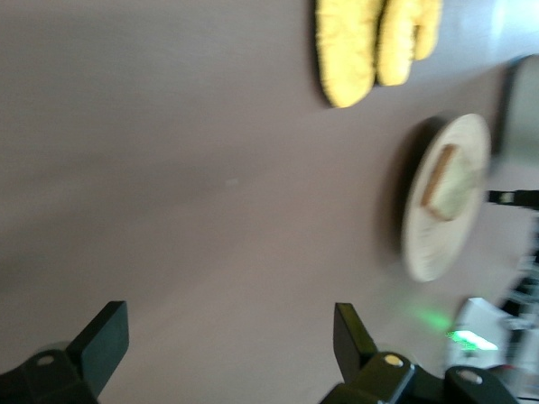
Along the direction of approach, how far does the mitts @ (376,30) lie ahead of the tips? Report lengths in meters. 0.257 m
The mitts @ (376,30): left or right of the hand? right
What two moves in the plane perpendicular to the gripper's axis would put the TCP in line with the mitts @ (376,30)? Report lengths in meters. right by 0.152 m, up by 0.226 m
